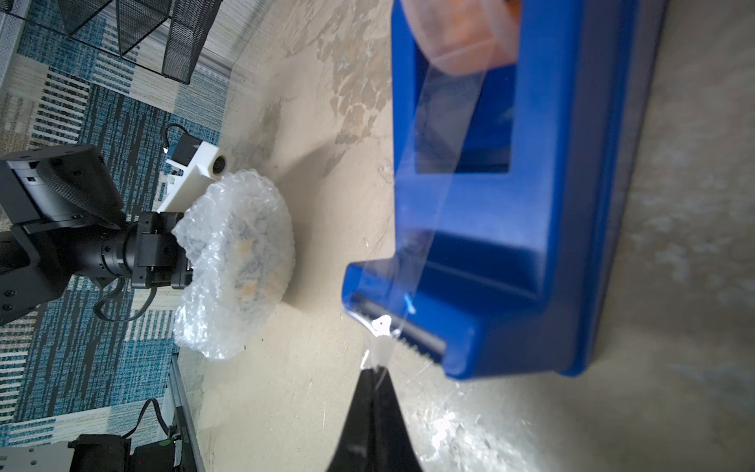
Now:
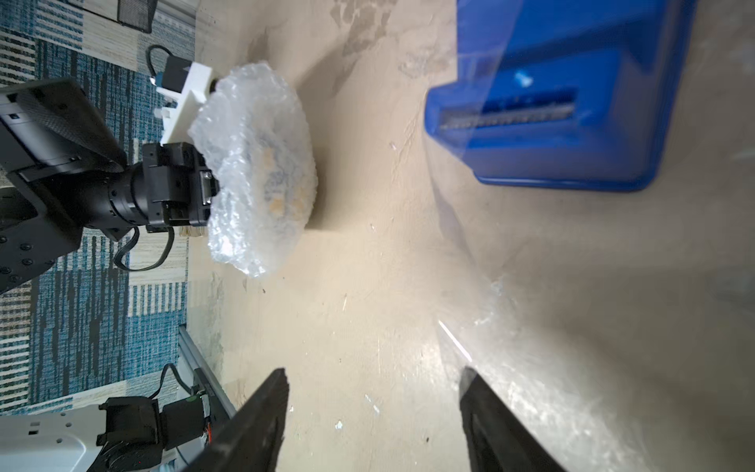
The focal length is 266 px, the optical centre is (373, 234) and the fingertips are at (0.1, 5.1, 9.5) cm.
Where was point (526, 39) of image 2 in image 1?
[448, 228]
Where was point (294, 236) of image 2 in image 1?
[262, 318]
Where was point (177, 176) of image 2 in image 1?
[167, 243]
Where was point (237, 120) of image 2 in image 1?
[220, 220]
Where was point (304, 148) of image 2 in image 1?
[284, 237]
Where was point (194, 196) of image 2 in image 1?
[180, 261]
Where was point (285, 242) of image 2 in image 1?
[251, 326]
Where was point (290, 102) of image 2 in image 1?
[273, 203]
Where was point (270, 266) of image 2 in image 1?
[231, 352]
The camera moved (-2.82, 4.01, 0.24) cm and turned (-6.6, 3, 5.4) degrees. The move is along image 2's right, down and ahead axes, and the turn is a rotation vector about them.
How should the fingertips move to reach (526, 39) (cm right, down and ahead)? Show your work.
In image 1: (448, 228)
Lens distortion: small
With the camera's turn undone = (448, 228) rotated by (6.6, -3, -5.4) degrees = (432, 191)
Shift in y = 191 - 39 = 152 px
Pixels from centre = 191 - 234 = -43 px
Depth = (focal length * move down - pixels from centre * move ahead) / shift = (266 * 4.01 - (-43) * 0.24) / 152 = (1066.66 - (-10.32)) / 152 = 1076.98 / 152 = 7.1 cm
Right of the camera: about 4.1 cm
Down from the camera: about -4.9 cm
Offset = (right, down, depth) - fingertips = (4.1, -4.9, 7.1) - (0.1, 5.1, 9.5) = (4.0, -10.0, -2.4) cm
Would closing now pinch that exact spot? no
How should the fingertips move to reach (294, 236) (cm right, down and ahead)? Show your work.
In image 1: (262, 318)
Lens distortion: small, but non-square pixels can throw off triangulation
Depth by eye: about 19.0 cm
Right of the camera = (x - centre x) * depth / focal length = (294 - 373) * 19.0 / 266 = -5.6 cm
Down from the camera = (y - centre y) * depth / focal length = (236 - 234) * 19.0 / 266 = 0.1 cm
Offset = (right, down, depth) - fingertips = (-5.6, 0.1, 19.0) - (0.1, 5.1, 9.5) = (-5.7, -5.0, 9.5) cm
Would closing now pinch that exact spot? no
